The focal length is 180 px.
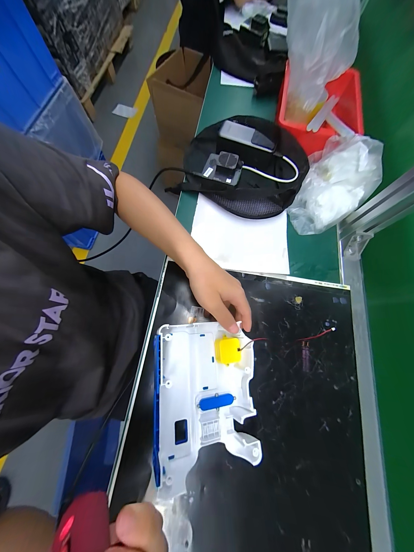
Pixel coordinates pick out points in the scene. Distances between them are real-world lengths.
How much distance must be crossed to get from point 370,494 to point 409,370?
928 mm

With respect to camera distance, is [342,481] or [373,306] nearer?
[342,481]

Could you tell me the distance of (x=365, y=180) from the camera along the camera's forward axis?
0.356 metres

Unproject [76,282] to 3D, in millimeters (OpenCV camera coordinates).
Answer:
(-190, 10, 268)

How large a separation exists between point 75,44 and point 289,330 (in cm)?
222.6

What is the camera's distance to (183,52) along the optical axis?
81.8cm

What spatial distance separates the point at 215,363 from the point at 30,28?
3.993ft

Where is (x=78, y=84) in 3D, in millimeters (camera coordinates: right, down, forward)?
(-930, -1378, 1325)

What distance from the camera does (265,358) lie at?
1.025ft

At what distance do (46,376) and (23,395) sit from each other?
2.9 cm

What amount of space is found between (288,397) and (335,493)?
13.1 cm

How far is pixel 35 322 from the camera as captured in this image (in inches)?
7.82

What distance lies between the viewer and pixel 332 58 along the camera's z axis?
35.7cm

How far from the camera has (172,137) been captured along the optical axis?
96.0 centimetres

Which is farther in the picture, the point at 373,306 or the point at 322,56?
the point at 373,306

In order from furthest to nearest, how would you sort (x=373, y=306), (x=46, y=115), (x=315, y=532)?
(x=373, y=306) → (x=46, y=115) → (x=315, y=532)

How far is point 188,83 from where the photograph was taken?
2.350 feet

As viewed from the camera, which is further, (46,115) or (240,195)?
(46,115)

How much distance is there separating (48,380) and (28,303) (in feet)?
0.466

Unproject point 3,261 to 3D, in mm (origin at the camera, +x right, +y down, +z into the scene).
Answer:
(-194, -14, 175)

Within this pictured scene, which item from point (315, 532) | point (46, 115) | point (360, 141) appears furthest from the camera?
point (46, 115)

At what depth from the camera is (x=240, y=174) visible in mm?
390

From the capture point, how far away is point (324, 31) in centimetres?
34.3
